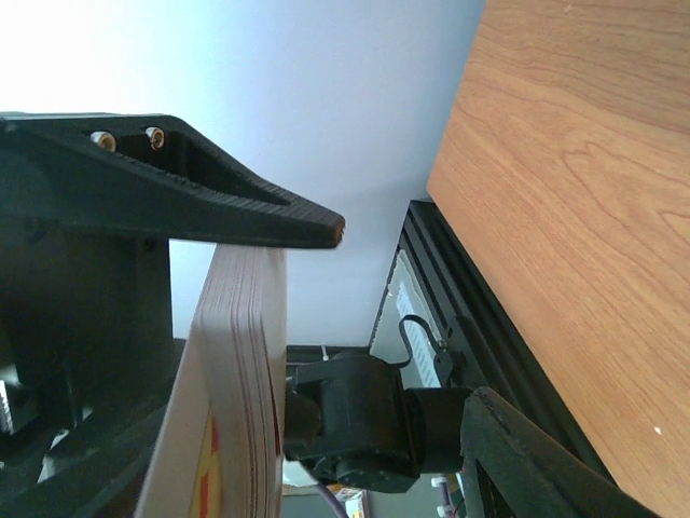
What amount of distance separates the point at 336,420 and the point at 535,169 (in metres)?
0.22

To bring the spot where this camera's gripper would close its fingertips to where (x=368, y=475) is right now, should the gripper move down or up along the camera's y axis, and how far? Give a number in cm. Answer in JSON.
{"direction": "down", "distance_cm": 10.7}

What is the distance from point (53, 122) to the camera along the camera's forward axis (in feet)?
0.32

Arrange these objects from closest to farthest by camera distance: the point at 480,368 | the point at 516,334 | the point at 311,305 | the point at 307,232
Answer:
the point at 307,232 < the point at 516,334 < the point at 480,368 < the point at 311,305

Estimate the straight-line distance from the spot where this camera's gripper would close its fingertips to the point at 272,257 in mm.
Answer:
40

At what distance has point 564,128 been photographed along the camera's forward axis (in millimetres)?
273

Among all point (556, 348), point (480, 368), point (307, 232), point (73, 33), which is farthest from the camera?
point (73, 33)

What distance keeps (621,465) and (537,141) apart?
20.8 centimetres

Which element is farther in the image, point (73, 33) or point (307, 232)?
point (73, 33)

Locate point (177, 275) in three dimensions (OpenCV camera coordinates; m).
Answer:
(-0.227, 0.023, 0.567)

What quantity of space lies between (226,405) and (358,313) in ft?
2.01

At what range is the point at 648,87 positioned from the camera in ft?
0.70

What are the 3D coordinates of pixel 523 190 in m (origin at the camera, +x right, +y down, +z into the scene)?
(0.131, -0.050, 0.311)

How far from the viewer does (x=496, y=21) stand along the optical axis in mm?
366

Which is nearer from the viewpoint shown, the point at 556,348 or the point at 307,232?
the point at 307,232

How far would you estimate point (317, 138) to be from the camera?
1.657ft

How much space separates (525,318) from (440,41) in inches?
12.53

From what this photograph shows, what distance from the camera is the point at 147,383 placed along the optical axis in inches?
5.70

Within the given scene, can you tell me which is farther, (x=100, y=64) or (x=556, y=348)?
(x=100, y=64)

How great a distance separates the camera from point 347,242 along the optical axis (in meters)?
0.60

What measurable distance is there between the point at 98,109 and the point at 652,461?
55.6cm

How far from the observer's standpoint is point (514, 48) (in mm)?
337

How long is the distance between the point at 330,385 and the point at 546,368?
14.3 cm

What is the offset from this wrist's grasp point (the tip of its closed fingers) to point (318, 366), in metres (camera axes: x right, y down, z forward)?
(-0.021, 0.045, 0.214)

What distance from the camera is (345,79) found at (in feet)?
1.53

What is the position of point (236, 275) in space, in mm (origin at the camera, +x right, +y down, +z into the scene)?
(-23, 4, 88)

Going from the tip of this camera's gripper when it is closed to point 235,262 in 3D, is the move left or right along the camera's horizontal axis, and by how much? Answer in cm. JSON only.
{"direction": "left", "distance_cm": 2.5}
